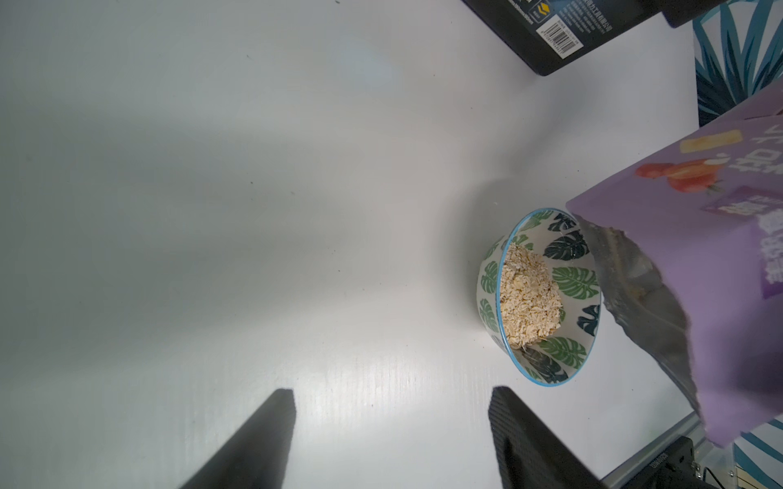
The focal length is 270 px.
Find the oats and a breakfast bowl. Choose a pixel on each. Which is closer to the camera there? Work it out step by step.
Oats: pixel (527, 296), depth ≈ 23.3 cm
Breakfast bowl: pixel (488, 292), depth ≈ 19.4 cm
Comparison: 19.4 < 23.3
Answer: breakfast bowl
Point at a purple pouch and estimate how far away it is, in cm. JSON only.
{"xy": [698, 262], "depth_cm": 12.3}
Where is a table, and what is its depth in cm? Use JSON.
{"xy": [211, 211], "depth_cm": 15.2}
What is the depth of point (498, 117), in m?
0.261
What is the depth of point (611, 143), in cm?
36.1
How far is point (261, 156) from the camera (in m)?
0.165
